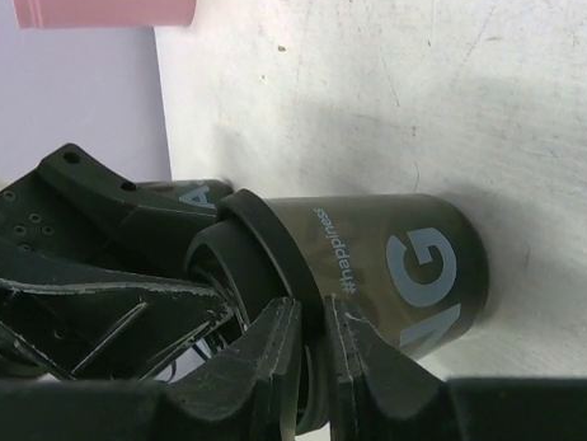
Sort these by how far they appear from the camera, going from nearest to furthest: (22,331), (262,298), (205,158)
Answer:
(262,298), (22,331), (205,158)

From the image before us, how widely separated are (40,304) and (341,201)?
0.434 ft

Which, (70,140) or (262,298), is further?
(70,140)

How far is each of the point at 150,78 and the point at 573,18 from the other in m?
0.641

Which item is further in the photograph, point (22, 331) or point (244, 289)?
point (22, 331)

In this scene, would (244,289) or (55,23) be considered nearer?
(244,289)

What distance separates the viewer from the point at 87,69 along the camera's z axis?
672 mm

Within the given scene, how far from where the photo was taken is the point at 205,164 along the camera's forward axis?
1.844ft

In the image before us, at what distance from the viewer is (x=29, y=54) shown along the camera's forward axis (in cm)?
64.0

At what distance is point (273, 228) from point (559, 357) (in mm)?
116

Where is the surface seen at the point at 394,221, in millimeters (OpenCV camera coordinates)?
(38, 1, 187)

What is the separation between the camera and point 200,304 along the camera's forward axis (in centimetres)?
19.1

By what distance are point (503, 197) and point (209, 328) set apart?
0.408 ft

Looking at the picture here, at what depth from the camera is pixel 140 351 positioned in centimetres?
21.1

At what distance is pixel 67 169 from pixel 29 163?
1.647 feet

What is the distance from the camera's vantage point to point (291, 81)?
33.5 cm

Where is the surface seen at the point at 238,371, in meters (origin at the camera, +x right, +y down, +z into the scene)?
(-0.010, 0.027, 0.088)

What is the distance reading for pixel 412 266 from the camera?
17.9cm

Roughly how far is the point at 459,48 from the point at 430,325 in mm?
109

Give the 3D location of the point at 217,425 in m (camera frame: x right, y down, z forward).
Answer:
(-0.006, 0.017, 0.042)

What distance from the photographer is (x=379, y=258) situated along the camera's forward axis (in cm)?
17.3

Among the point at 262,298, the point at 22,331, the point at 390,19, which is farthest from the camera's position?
the point at 390,19

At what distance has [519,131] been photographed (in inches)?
7.00
